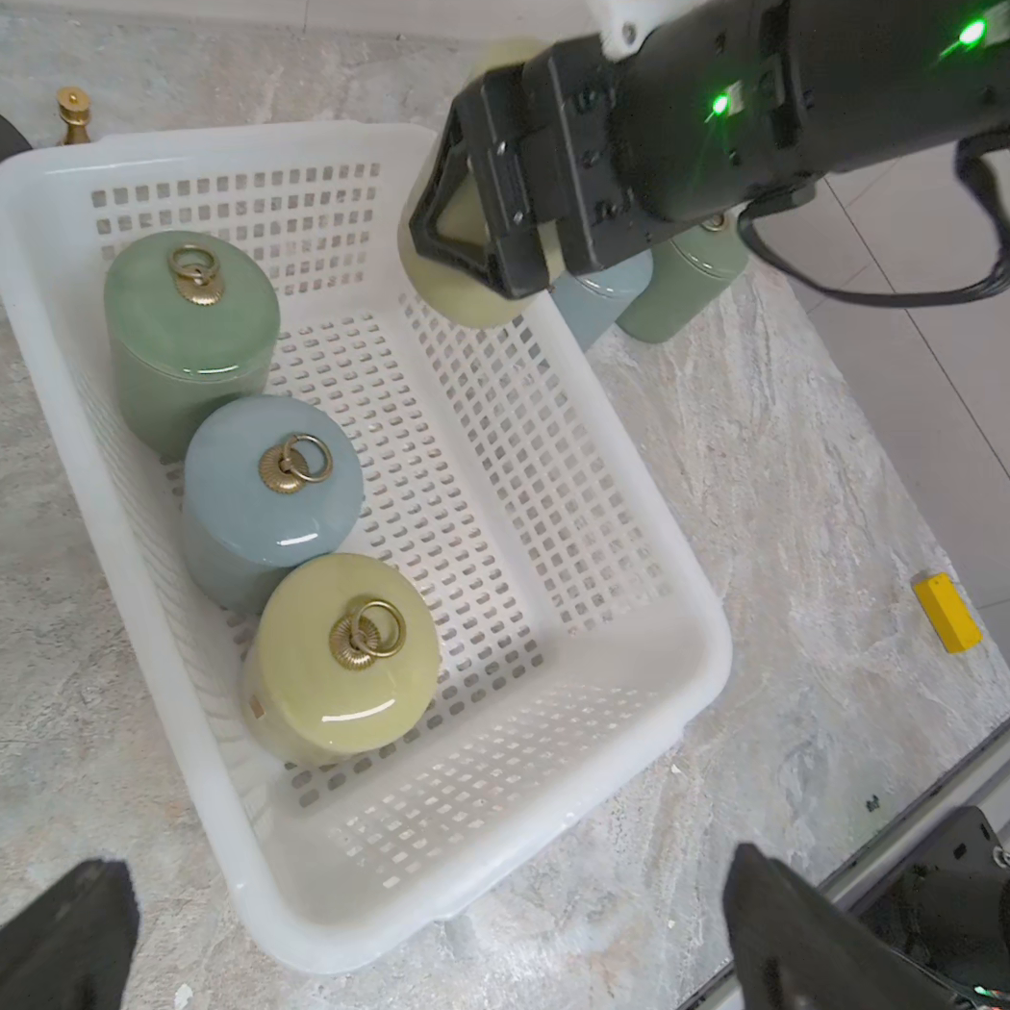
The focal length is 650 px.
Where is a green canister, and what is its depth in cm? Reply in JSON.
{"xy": [191, 328], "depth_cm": 30.1}
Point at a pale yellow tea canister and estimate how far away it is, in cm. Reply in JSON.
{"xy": [461, 294], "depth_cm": 29.8}
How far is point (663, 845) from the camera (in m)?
0.394
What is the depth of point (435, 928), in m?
0.333
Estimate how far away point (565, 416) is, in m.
0.382
